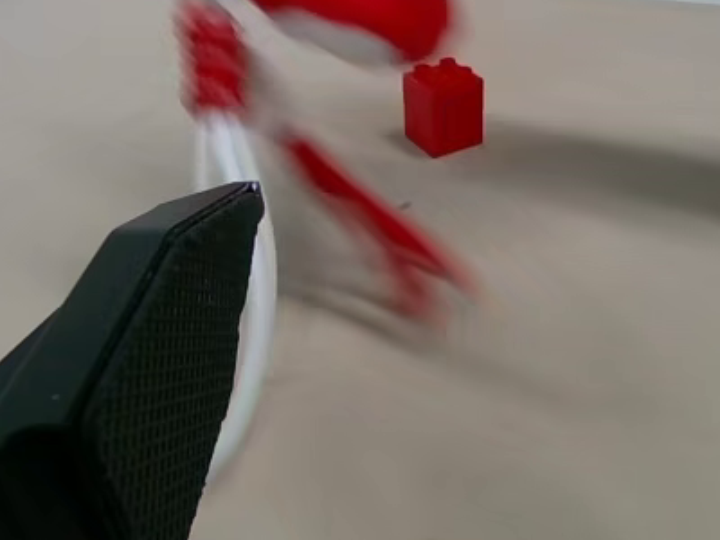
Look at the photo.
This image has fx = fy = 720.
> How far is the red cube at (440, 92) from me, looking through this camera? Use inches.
The z-distance from the camera to the red cube at (440, 92) is 13.8 inches.
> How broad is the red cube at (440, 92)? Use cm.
The real-world width of the red cube at (440, 92) is close to 4.0 centimeters.
